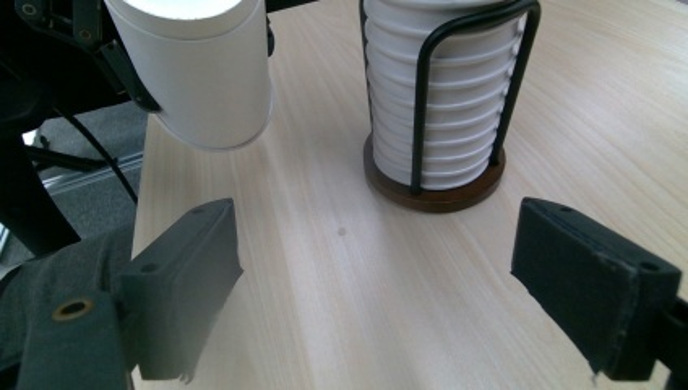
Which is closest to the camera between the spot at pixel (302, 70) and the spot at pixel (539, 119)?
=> the spot at pixel (539, 119)
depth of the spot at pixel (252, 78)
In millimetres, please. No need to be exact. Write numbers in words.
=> one hundred eighty-five millimetres
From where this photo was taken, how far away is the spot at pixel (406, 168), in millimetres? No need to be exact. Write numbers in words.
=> two hundred thirty-five millimetres
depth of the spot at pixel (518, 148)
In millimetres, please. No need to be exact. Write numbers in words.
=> two hundred seventy-seven millimetres
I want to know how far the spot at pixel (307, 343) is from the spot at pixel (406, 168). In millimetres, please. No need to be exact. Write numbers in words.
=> one hundred twenty-five millimetres
